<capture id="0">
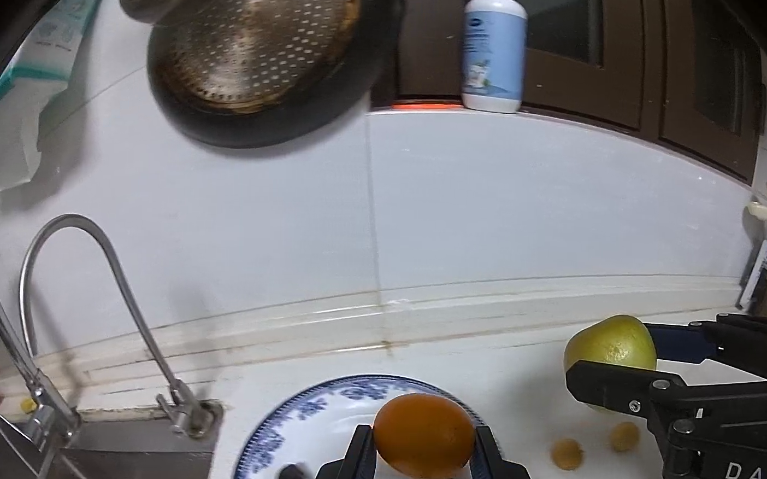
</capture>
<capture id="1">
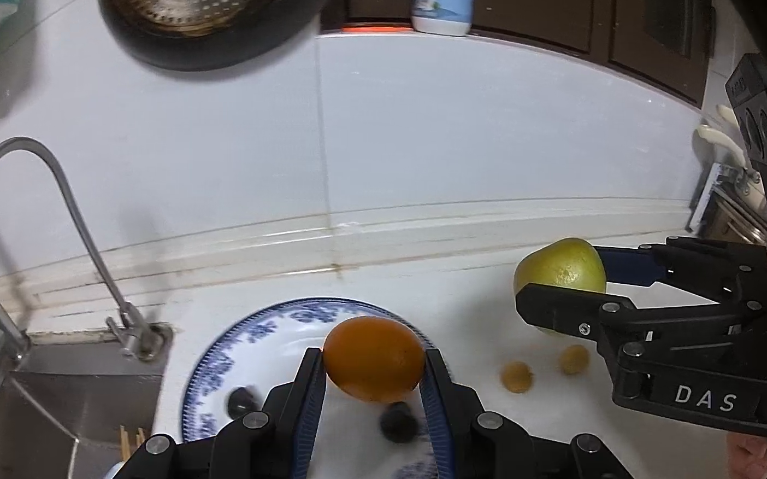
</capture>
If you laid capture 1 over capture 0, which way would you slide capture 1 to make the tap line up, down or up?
Down
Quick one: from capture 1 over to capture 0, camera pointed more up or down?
Up
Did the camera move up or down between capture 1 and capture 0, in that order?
Up
